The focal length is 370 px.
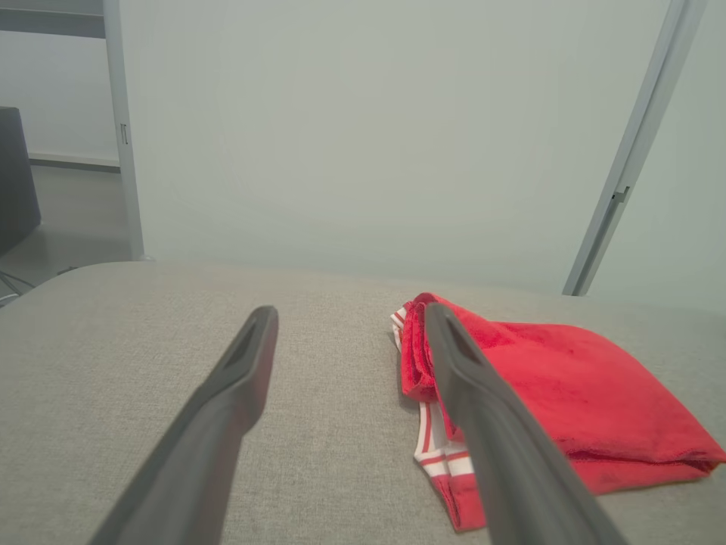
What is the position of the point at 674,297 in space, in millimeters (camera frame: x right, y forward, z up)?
(776, 910, -61)

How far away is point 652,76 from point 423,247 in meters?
0.541

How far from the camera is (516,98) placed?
70.8 cm

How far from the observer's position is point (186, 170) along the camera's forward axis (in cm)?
72.4

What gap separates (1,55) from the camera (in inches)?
87.83

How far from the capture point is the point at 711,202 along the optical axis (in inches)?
31.83

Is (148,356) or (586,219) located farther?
(586,219)

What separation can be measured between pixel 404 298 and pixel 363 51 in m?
0.470

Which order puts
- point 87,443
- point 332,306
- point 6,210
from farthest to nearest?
point 6,210 > point 332,306 > point 87,443

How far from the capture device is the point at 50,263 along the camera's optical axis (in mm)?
1277

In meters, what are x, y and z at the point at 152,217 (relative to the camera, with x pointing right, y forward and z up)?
(-0.435, 0.759, 0.113)

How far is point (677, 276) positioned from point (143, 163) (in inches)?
48.08

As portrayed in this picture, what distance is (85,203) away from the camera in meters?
1.904

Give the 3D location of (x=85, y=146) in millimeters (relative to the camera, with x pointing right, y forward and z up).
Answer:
(-1890, 2477, 859)

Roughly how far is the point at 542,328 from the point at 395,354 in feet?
0.442

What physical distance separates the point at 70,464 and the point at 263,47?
67.1 cm

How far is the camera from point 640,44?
68.0 centimetres

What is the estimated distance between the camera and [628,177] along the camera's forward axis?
0.786 metres

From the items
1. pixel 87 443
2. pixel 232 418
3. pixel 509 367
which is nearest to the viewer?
pixel 232 418

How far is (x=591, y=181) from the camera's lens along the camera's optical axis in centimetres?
78.1

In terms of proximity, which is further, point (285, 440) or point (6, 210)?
point (6, 210)

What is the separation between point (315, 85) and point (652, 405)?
2.194 feet

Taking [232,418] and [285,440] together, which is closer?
[232,418]
